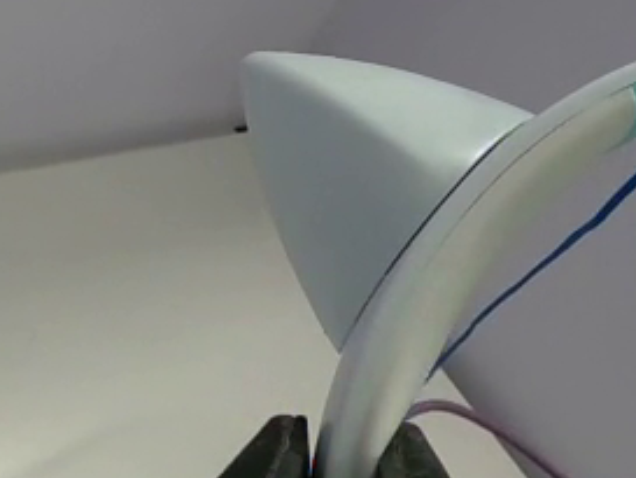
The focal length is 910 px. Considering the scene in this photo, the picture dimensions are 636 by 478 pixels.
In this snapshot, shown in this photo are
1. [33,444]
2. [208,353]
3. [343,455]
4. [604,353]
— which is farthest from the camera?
[604,353]

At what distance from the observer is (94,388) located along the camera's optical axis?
0.694 m

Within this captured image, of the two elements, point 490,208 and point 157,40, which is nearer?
point 490,208

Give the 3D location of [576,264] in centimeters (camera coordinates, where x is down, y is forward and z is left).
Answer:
(2.5, 85.0, -24.5)

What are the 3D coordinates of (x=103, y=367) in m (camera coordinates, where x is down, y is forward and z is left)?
(0.100, 0.712, 0.165)

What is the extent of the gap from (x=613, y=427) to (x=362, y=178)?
78.7 cm

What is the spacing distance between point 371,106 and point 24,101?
0.652 m

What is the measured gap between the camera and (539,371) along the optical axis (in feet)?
2.932

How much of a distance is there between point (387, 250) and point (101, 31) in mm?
646

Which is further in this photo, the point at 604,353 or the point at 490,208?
the point at 604,353

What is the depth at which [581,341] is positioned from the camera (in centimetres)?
86.0

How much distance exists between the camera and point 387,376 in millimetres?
131

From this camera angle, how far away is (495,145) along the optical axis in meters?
0.142

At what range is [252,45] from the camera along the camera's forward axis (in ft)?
2.996

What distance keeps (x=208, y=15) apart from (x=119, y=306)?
265mm

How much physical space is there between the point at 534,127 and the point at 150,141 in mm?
811

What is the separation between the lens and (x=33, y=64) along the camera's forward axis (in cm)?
72.0

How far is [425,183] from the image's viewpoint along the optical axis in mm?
141

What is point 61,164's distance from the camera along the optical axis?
83.4cm

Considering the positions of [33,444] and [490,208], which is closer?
[490,208]

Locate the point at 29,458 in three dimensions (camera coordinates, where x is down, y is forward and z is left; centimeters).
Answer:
(15.1, 62.8, 19.8)

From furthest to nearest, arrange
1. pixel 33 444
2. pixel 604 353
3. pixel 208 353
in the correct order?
pixel 604 353, pixel 208 353, pixel 33 444

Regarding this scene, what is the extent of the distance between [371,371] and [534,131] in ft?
0.147
